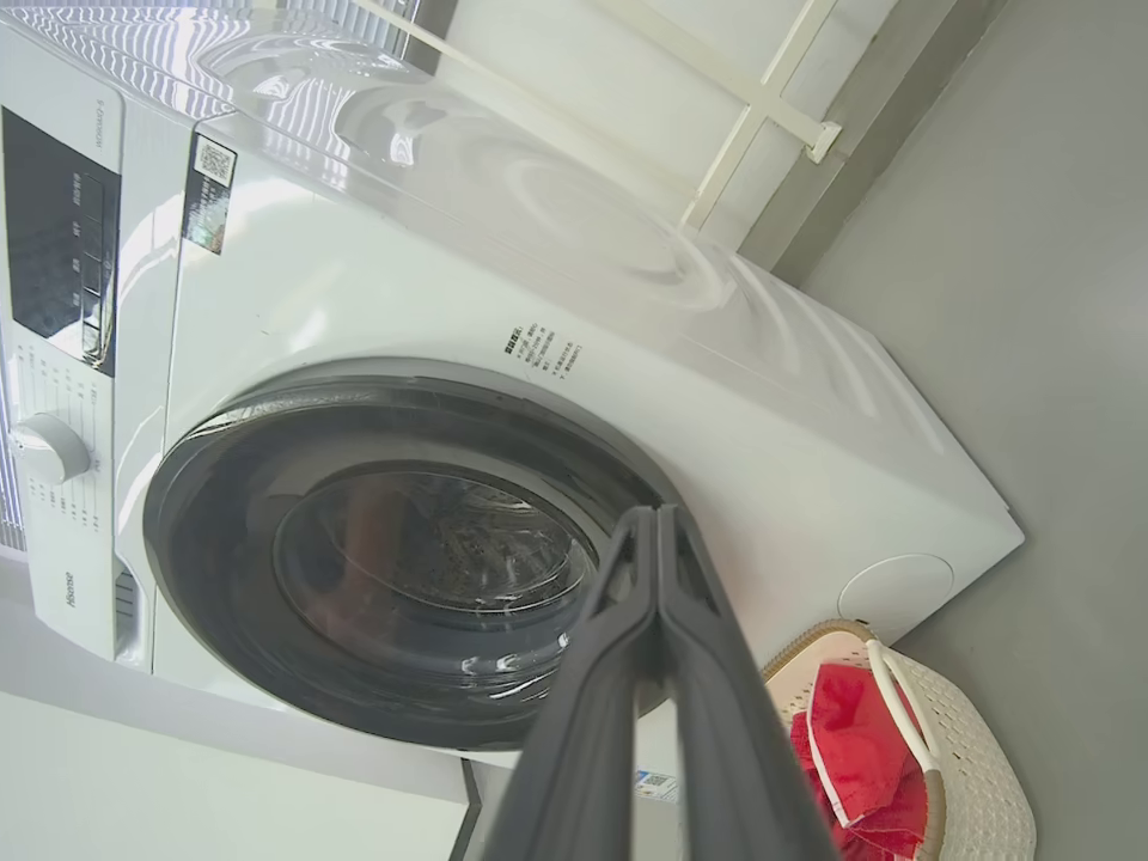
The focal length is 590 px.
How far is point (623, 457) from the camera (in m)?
0.412
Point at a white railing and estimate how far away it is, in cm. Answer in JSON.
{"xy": [758, 120], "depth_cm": 112.7}
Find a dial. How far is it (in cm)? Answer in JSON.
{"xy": [49, 450], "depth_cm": 43.4}
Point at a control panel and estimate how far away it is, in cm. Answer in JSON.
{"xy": [56, 238], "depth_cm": 35.5}
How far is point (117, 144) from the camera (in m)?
0.324
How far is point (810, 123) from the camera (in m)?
1.125
